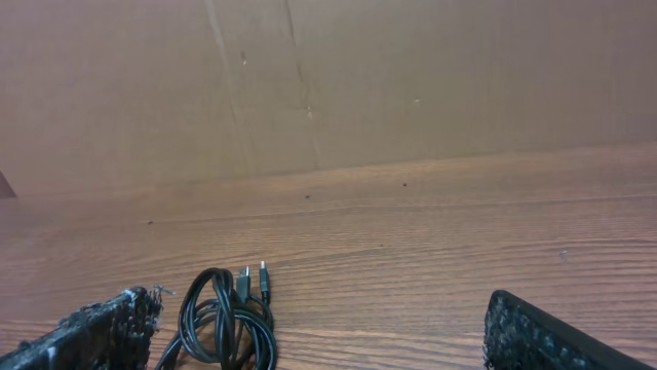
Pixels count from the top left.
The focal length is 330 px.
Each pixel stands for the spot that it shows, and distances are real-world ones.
Pixel (x=641, y=219) and pixel (x=579, y=319) are 17.9cm apart.
The camera sees pixel (x=480, y=305) at a depth of 30.3cm.
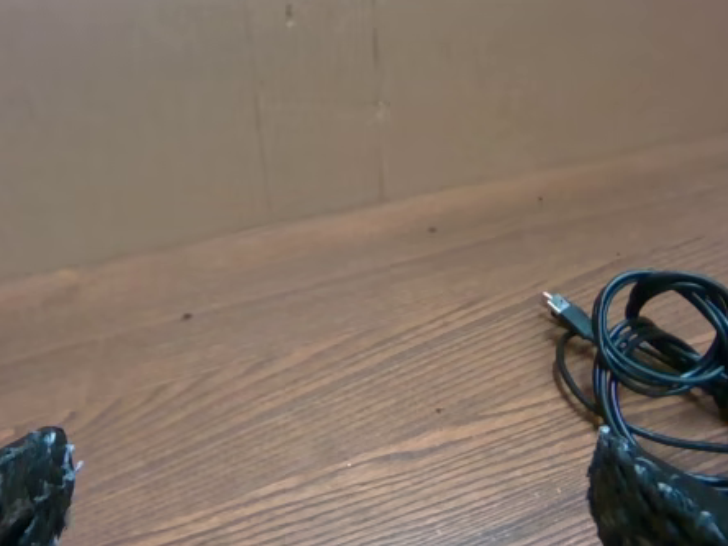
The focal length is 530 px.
Pixel (x=443, y=423) and pixel (x=232, y=172) are 38.8cm apart.
The camera sees pixel (x=43, y=417) at a depth of 36.0cm.
